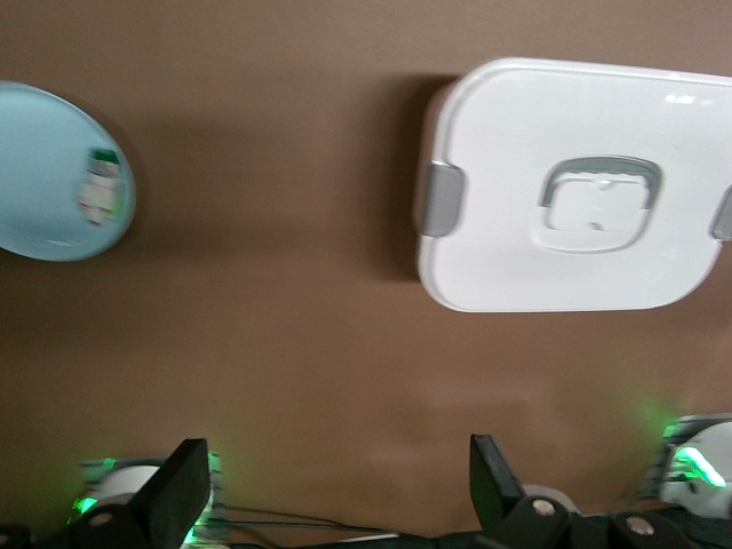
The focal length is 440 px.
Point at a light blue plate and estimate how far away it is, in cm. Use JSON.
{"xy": [49, 137], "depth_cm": 45.8}
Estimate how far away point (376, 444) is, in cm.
74.0
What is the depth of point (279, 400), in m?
0.666
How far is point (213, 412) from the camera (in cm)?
65.7
